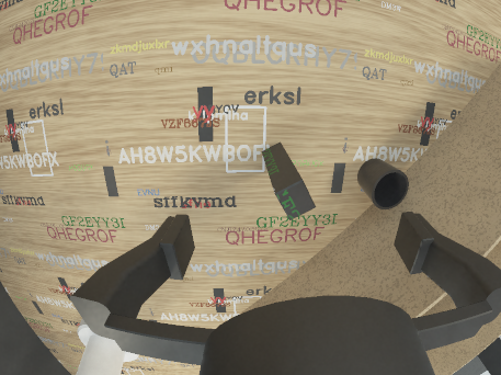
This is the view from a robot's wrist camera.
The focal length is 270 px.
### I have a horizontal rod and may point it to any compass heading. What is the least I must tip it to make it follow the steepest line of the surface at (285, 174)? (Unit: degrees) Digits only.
90

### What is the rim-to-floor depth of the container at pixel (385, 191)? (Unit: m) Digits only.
0.026

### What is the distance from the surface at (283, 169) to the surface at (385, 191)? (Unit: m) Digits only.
0.114

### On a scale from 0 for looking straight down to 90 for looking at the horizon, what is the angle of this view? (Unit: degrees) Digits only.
25

